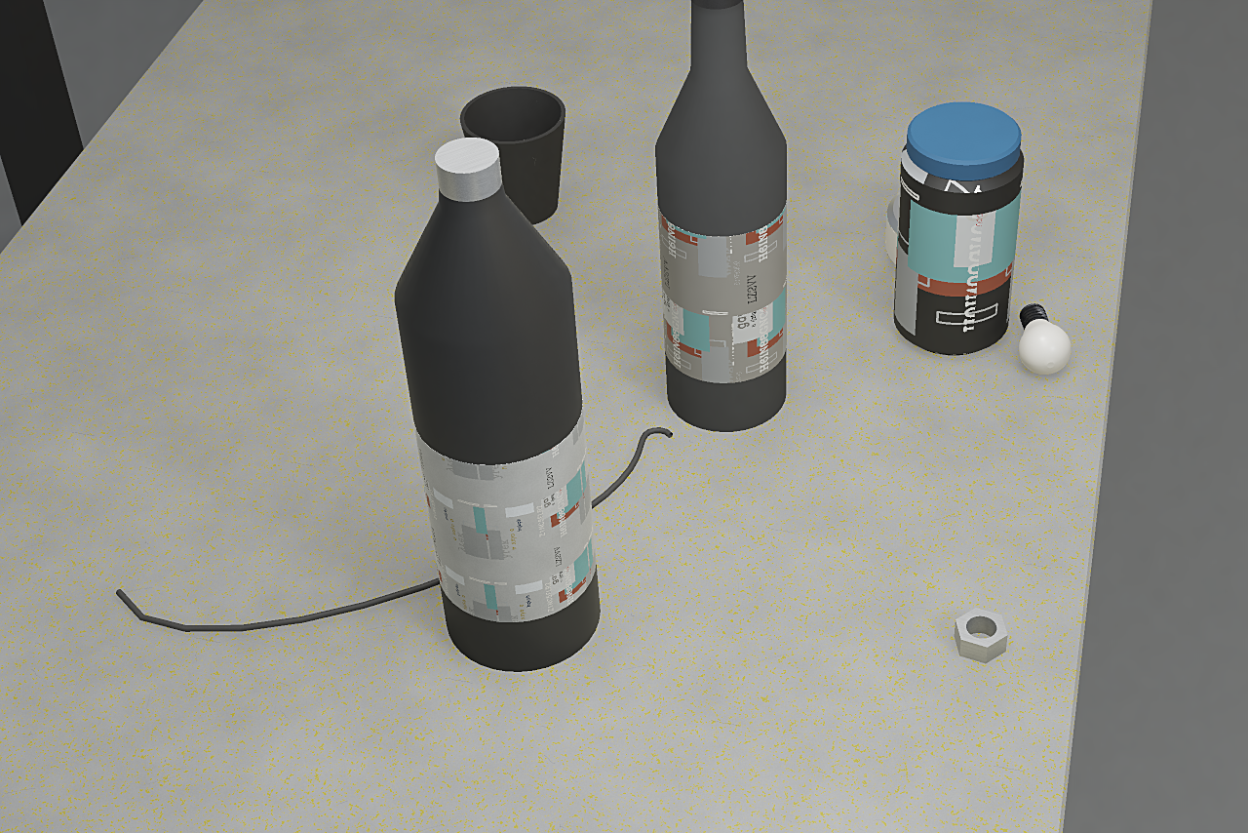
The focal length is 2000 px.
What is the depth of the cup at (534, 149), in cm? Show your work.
Real size ≈ 8.3 cm
Edges: (492, 90), (559, 183)
Size in the image = √((559 − 492)² + (183 − 90)²) = 115 px
Depth = focal length × real size ÷ size in the image = 2000 × 8.3 ÷ 115 = 144.3 cm
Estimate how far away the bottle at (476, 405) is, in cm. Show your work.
Real size ≈ 8.5 cm
Edges: (412, 411), (581, 397)
Size in the image = √((581 − 412)² + (411 − 397)²) = 170 px
Depth = focal length × real size ÷ size in the image = 2000 × 8.5 ÷ 170 = 100.0 cm
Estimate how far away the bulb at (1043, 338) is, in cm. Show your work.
Real size ≈ 2.9 cm
Edges: (1021, 338), (1069, 338)
Size in the image = 1069 − 1021 = 48 px
Depth = focal length × real size ÷ size in the image = 2000 × 2.9 ÷ 48 = 120.8 cm
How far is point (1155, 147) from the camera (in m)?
3.105
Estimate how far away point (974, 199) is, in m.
1.201
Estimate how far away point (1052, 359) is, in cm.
124.9
